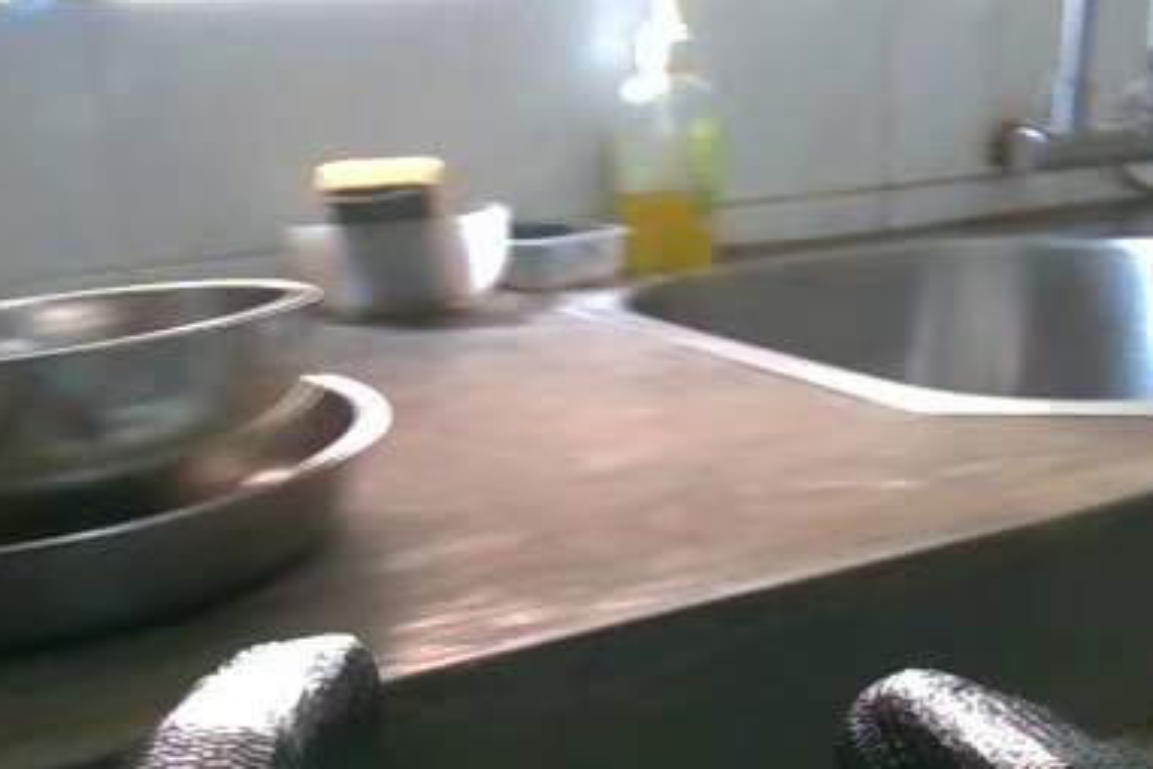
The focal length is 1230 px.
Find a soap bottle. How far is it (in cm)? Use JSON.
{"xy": [661, 137], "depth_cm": 78.6}
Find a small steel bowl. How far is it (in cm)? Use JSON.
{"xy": [83, 389], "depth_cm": 25.7}
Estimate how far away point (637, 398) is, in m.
0.487
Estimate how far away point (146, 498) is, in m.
0.279
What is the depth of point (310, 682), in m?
0.090
